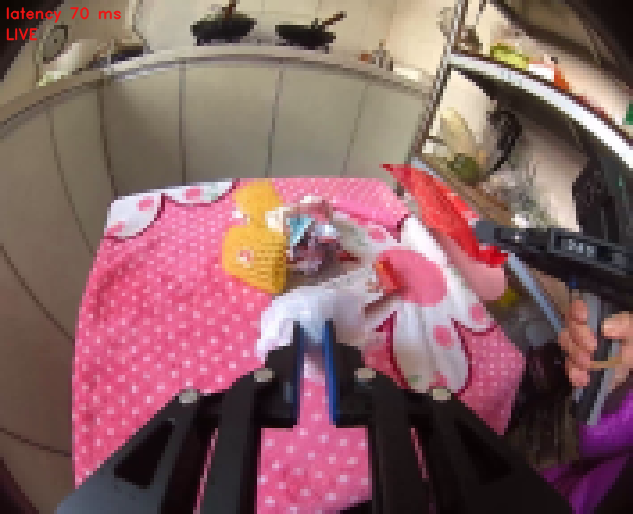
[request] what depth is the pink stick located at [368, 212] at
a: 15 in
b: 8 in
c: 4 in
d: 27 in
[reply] a
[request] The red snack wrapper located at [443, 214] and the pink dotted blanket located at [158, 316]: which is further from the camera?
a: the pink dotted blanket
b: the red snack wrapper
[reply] a
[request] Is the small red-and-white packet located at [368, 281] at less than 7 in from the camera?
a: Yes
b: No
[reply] b
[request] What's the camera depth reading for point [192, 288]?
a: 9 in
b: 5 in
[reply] a
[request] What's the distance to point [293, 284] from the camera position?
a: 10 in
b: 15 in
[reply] a
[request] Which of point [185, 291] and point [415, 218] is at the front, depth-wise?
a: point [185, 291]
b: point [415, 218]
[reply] a
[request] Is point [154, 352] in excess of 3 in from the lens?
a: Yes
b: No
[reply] a
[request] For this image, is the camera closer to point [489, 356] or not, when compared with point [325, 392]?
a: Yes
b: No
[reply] b
